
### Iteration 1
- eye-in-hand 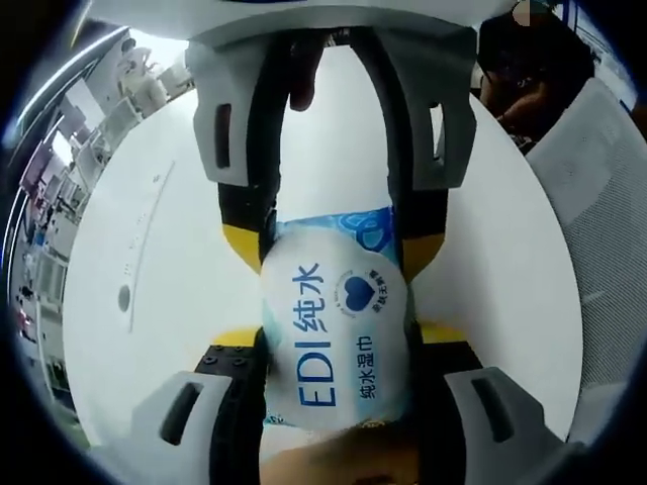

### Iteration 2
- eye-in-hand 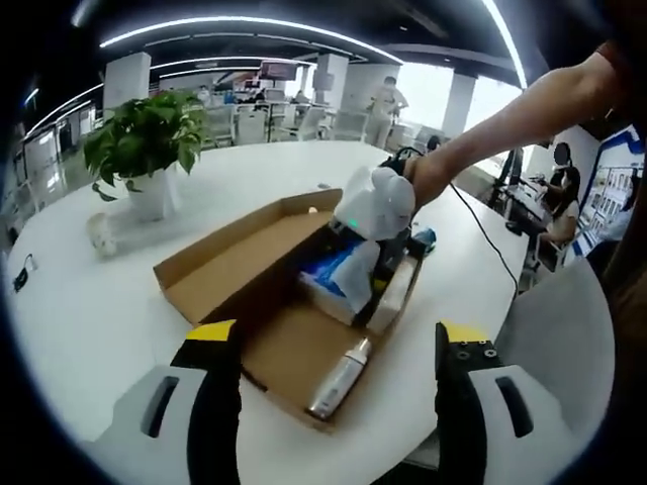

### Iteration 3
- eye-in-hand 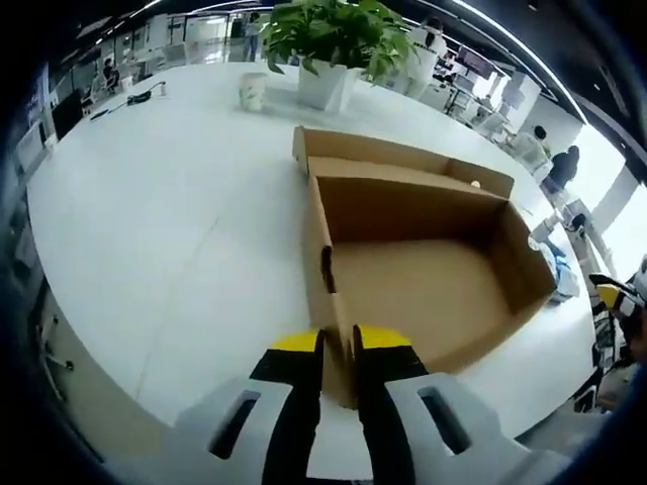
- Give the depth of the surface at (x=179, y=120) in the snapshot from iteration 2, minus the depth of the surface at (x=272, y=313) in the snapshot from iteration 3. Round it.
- 16 centimetres
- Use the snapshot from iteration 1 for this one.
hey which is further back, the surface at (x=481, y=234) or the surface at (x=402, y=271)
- the surface at (x=481, y=234)
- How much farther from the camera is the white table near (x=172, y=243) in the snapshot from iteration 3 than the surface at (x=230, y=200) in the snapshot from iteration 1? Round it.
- 10 centimetres
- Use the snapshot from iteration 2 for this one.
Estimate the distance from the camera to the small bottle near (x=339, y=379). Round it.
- 19 centimetres
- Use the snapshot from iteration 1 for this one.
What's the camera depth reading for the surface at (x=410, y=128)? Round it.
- 6 centimetres
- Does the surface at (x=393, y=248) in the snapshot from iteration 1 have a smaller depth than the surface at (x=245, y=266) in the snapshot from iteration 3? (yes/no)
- yes
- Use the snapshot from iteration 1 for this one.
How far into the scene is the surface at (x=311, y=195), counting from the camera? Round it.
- 21 centimetres
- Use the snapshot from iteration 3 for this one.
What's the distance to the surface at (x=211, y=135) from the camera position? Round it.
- 31 centimetres
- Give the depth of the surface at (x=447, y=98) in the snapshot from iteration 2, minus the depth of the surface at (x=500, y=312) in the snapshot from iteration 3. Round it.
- 374 centimetres
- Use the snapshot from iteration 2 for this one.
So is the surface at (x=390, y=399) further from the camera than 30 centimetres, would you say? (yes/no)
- no
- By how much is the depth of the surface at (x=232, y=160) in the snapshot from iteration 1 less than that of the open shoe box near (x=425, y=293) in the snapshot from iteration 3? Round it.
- 14 centimetres
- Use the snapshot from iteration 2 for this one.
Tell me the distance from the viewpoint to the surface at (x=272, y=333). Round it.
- 25 centimetres
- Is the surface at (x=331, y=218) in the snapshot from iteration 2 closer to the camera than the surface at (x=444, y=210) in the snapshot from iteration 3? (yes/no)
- no
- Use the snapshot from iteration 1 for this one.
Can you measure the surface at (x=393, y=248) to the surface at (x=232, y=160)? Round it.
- 9 centimetres
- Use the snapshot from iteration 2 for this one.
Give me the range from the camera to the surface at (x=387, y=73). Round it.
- 474 centimetres
